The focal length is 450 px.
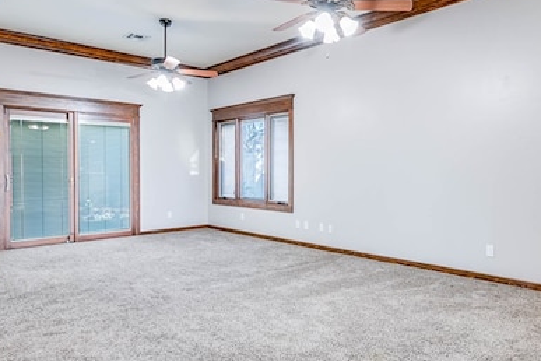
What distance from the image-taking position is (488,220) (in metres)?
4.60

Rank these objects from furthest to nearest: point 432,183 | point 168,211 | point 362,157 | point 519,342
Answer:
point 168,211
point 362,157
point 432,183
point 519,342

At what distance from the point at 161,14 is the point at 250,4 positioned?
1291 millimetres

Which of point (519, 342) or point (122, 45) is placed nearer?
point (519, 342)

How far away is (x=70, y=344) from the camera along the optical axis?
3.30 m

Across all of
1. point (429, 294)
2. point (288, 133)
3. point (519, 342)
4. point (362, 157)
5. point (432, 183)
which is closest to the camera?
point (519, 342)

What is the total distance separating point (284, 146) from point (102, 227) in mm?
3472

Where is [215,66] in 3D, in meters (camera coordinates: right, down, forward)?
(-1.03, -2.22, 8.91)

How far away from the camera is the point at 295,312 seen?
12.6 ft

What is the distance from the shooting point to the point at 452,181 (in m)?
4.95

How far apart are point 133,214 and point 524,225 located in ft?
21.4

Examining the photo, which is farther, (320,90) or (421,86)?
(320,90)

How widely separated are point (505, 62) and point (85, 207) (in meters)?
6.80

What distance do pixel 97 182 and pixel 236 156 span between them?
2.45 meters

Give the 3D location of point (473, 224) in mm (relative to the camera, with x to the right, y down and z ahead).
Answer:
(2220, 482, 4745)

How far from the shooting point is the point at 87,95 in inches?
311

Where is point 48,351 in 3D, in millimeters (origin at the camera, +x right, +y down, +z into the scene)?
(-1444, 1123, 3189)

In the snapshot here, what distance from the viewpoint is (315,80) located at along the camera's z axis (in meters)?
6.86

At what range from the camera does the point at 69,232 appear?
25.6ft

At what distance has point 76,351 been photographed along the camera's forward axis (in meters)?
3.17

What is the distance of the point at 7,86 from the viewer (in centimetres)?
720

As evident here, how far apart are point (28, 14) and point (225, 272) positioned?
426cm

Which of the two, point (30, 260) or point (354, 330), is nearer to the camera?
point (354, 330)
